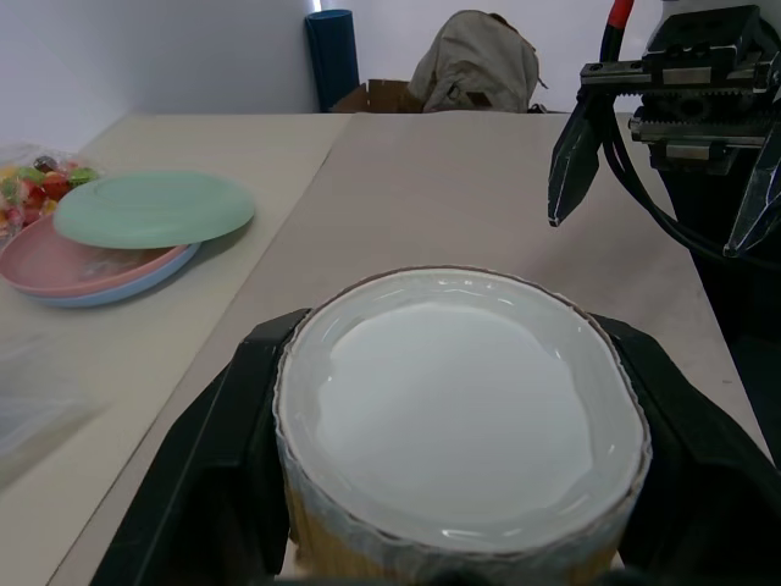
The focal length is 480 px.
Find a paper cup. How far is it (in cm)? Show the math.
Position in the image: (461, 426)
Opposite edges: (276, 422), (647, 428)
Size in pixels = √((647 − 276)² + (428 − 422)²) = 371 px
Actual size ≈ 4.7 cm
Depth = focal length × actual size / size in pixels = 480 × 4.7 / 371 = 6.1 cm
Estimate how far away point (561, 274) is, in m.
0.41
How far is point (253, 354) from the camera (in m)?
0.07
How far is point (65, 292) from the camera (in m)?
0.42
